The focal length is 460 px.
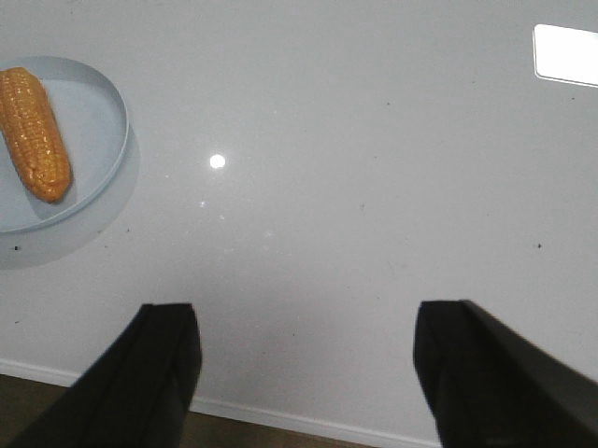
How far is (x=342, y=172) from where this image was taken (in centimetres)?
41.2

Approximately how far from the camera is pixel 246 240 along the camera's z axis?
38.1 centimetres

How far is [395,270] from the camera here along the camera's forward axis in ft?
1.22

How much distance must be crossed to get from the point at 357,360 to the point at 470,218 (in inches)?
6.16

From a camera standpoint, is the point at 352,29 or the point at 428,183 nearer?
the point at 428,183

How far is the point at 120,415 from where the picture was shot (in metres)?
0.07

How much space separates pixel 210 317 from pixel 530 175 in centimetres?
30.5

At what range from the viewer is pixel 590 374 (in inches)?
13.38

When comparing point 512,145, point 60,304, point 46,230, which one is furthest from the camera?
point 512,145

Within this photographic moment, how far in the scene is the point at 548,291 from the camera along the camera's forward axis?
36.8 centimetres

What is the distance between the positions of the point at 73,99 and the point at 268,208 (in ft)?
0.72

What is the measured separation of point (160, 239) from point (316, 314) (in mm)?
141

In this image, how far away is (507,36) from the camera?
0.49 m

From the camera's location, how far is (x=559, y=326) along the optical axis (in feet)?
1.17

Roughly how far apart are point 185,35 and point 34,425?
1.540 ft

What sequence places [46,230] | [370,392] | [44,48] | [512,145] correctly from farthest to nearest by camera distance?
[44,48]
[512,145]
[46,230]
[370,392]

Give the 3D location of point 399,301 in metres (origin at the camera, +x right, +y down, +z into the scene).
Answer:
(0.081, 0.069, 0.361)

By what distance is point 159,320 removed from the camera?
0.331 ft

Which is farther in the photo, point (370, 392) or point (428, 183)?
point (428, 183)

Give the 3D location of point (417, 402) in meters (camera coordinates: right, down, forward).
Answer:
(0.086, 0.134, 0.328)

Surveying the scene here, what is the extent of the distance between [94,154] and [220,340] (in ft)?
0.67

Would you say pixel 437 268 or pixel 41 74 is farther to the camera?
pixel 41 74

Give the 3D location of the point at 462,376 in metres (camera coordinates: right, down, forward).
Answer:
(0.030, 0.030, 0.085)
